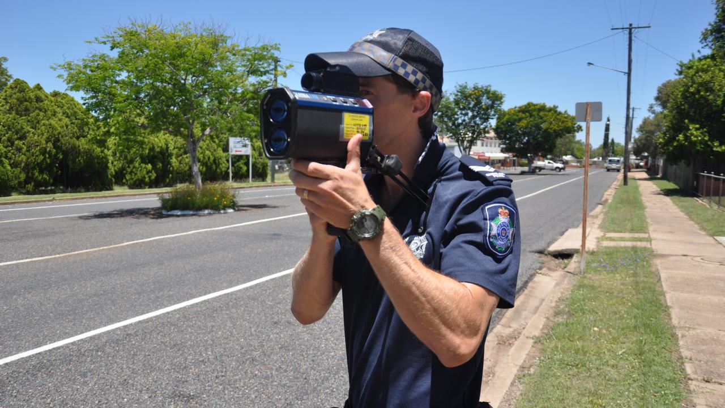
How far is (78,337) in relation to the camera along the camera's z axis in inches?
179

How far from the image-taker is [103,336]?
15.0ft

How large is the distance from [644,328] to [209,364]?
3.71 m

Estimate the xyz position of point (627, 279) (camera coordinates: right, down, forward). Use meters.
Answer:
(3.37, 0.96, 6.59)

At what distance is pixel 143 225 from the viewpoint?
11.8 metres

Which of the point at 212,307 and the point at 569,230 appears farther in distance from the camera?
the point at 569,230

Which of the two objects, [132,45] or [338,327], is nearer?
[338,327]

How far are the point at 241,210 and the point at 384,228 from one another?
14629mm

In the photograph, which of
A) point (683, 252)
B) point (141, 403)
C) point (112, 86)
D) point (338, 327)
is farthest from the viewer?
point (112, 86)

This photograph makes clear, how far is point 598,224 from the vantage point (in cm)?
1294

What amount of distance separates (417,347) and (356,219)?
0.42 m

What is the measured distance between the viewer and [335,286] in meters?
1.61

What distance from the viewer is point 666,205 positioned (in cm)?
1764

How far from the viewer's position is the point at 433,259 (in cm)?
134

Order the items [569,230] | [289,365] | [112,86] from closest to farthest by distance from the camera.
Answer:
[289,365], [569,230], [112,86]

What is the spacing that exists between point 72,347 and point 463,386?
4.07 meters

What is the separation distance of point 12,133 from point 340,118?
23.9 metres

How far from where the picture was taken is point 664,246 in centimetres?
921

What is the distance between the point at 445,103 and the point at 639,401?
44.0m

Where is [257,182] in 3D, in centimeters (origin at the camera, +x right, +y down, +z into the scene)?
(-615, -128, 3034)

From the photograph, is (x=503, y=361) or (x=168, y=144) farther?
(x=168, y=144)

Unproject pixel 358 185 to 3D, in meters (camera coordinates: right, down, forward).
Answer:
(-0.01, -0.04, 1.17)

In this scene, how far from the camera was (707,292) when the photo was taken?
5.98 m
